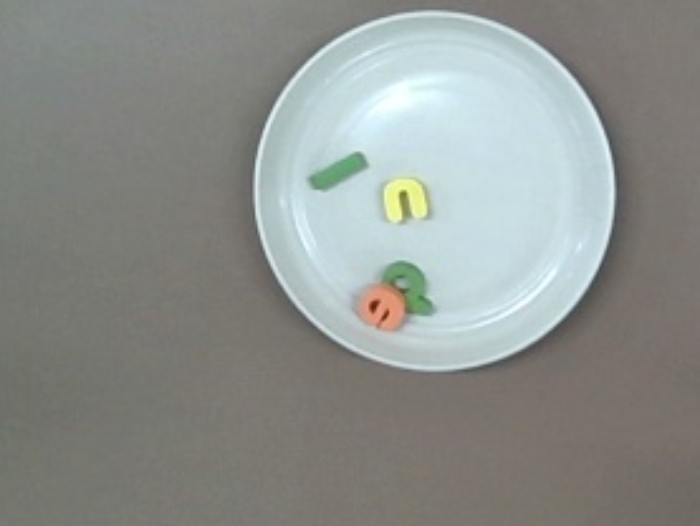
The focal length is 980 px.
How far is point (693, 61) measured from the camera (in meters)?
0.524

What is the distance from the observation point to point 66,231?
60.6 cm

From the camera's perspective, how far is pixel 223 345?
1.966 feet

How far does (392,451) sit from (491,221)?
0.150 metres

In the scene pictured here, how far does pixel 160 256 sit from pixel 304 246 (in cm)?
8.8

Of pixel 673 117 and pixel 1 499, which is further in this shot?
pixel 1 499

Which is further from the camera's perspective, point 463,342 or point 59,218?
point 59,218

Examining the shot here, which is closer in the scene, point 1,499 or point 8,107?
point 8,107

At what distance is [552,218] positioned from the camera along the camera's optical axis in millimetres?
545

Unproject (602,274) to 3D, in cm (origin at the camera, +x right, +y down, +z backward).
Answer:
(14.5, 0.7, -55.1)

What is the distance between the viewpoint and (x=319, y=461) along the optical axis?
1.965ft

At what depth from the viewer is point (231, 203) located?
58.6cm

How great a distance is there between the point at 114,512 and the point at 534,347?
0.891 feet

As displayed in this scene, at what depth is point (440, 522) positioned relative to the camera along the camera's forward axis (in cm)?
59.0

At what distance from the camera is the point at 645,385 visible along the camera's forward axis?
55.5 cm

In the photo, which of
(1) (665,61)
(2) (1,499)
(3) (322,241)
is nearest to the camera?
(1) (665,61)

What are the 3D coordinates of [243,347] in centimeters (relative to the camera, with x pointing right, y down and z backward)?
(-6.0, 4.9, -59.7)

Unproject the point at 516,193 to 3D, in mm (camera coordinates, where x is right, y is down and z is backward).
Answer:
(94, -39, -548)

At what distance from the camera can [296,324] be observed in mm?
589

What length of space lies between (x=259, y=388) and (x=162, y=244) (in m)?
0.101

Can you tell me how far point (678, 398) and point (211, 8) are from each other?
35.0 cm

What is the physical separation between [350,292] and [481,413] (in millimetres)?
105

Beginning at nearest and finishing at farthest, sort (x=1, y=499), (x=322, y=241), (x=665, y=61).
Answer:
(x=665, y=61)
(x=322, y=241)
(x=1, y=499)
